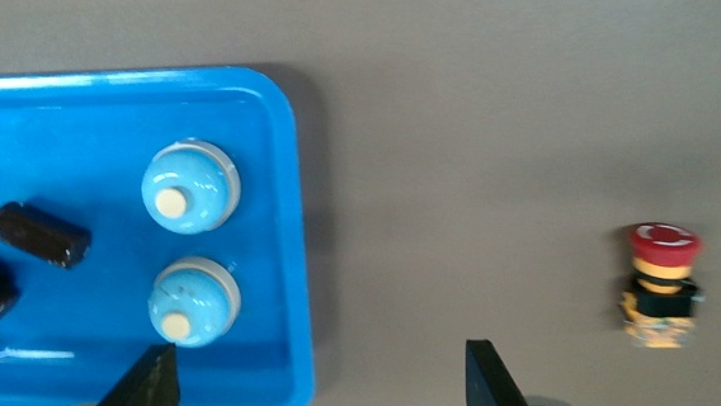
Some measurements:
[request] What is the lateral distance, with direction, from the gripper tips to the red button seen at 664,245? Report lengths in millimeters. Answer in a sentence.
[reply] Lining my fingers up with the red button seen at 664,245 takes a sideways move of 204 mm to the right.
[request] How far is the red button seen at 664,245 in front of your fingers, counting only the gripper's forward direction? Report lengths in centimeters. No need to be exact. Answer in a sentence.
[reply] Depth-wise, along the approach, the red button seen at 664,245 lies in front of the fingers by 14 cm.
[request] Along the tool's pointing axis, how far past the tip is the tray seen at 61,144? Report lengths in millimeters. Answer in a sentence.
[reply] Only counting the approach direction, the tray seen at 61,144 is forward of the fingertip plane by 199 mm.
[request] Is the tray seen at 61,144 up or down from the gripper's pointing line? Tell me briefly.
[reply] Move the gripper up.
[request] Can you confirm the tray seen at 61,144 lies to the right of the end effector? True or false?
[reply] false
